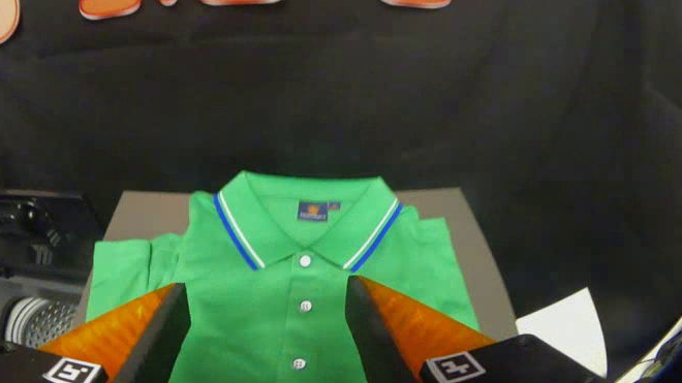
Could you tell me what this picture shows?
A green polo shirt with blue and white collar stripes lies on a flat grey-brown surface in front of a black backdrop, with a pair of black and orange gripper fingers reaching in from the bottom.
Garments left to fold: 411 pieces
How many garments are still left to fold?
There are 411 pieces left to fold.
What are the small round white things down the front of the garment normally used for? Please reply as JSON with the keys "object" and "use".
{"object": "buttons", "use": "fastening the front of the garment"}
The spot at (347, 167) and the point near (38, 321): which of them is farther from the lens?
The spot at (347, 167).
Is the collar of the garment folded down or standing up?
Folded down
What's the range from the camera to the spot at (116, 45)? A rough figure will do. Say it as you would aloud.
Forty-seven centimetres.
